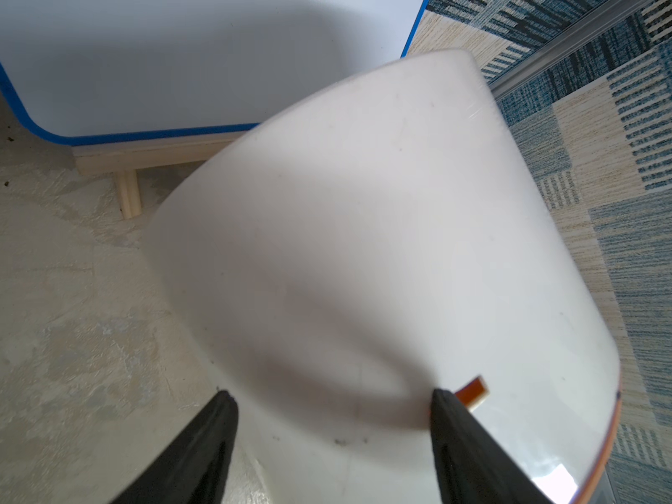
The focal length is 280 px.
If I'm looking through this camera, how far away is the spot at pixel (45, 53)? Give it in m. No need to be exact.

It's 0.14 meters away.

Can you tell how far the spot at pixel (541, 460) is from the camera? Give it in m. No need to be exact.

Depth: 0.10 meters.

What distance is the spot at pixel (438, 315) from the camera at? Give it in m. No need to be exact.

0.10 meters.

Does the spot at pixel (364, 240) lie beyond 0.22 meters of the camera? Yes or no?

no

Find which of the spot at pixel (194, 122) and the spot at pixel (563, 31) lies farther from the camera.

The farther one is the spot at pixel (563, 31).

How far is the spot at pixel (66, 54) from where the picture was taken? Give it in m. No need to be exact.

The camera is 0.15 meters from the spot at pixel (66, 54).

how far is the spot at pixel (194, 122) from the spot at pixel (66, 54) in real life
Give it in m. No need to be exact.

It comes to 0.07 meters.

